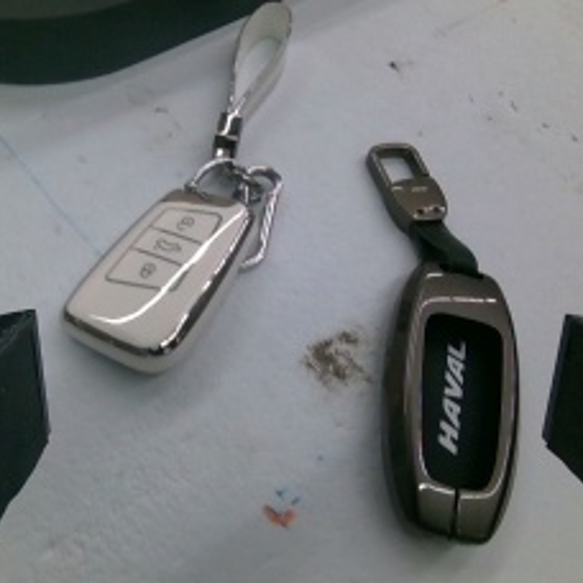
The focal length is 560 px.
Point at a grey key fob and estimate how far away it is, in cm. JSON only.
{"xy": [453, 364], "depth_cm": 17.5}
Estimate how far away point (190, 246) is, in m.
0.178
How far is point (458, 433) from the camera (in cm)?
16.6
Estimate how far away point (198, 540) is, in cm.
15.4
